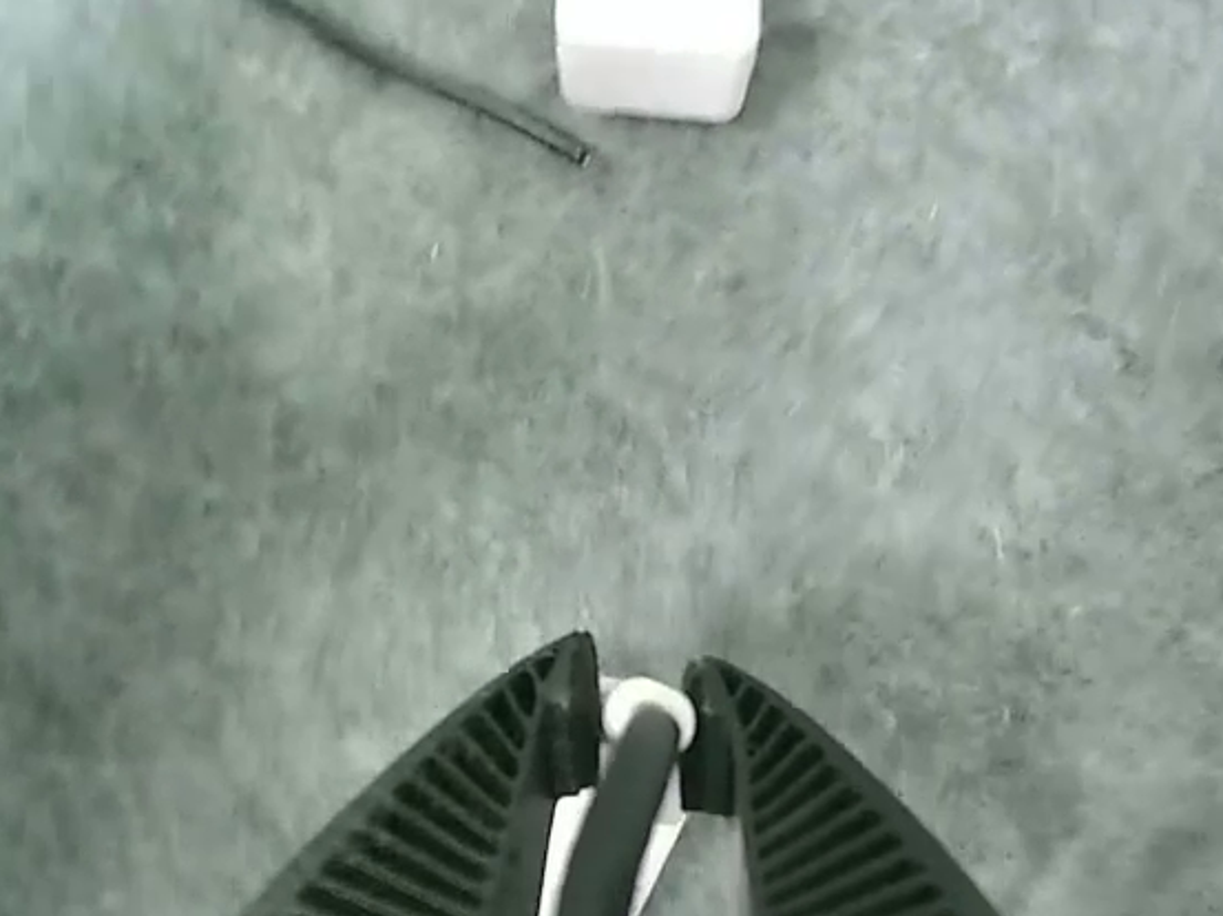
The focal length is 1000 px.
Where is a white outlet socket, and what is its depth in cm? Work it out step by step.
Pixel: (653, 54)
Edge pixels: (558, 61), (755, 61)
Apparent span = 755 - 558 = 197 px
Real span ≈ 2.9 cm
Depth = focal length · real span / apparent span = 1000 · 2.9 / 197 = 14.7 cm
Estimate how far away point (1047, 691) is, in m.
0.160
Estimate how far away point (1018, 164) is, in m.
0.152
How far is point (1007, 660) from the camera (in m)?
0.159
